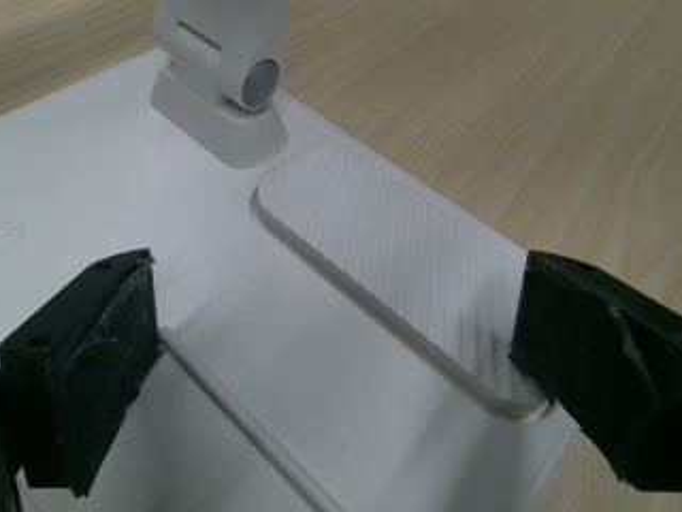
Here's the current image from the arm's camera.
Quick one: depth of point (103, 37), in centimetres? 19.1 cm from the camera.
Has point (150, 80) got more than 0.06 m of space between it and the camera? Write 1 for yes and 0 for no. 1
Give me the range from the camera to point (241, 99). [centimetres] The depth is 12.2 cm.
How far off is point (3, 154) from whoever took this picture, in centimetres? 13.3 cm from the camera.
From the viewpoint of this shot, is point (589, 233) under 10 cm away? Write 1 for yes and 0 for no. 0
